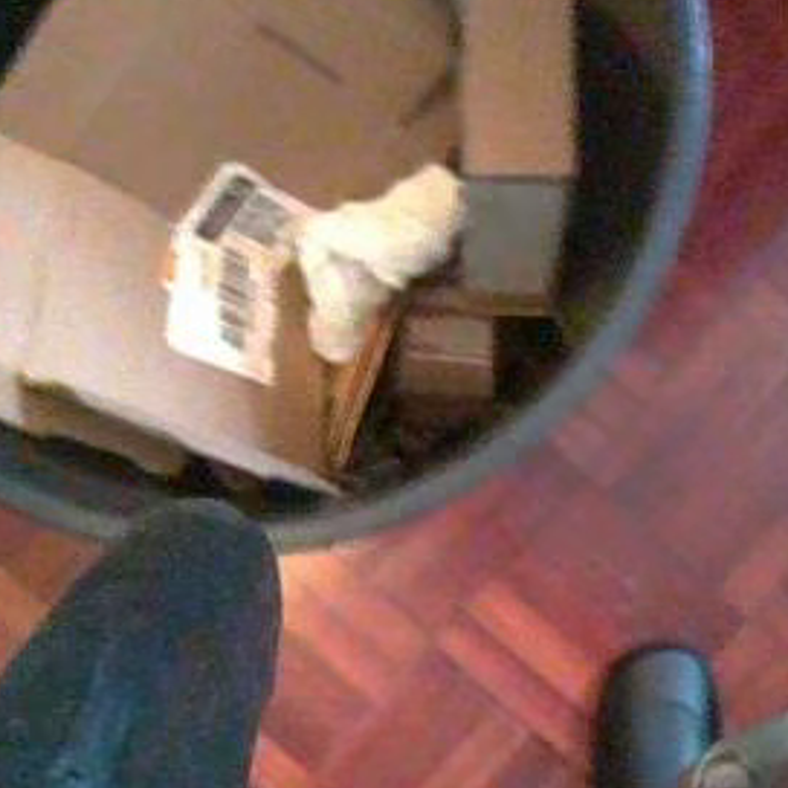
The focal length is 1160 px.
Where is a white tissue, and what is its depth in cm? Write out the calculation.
Location: (360, 250)
Edge pixels: (310, 311), (443, 165)
Size in the image = √((443 - 310)² + (311 - 165)²) = 197 px
Actual size ≈ 7.7 cm
Distance = focal length × actual size / size in the image = 1160 × 7.7 / 197 = 45.3 cm
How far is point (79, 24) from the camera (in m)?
0.386
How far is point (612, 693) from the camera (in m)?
0.621
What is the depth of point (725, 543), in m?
0.635
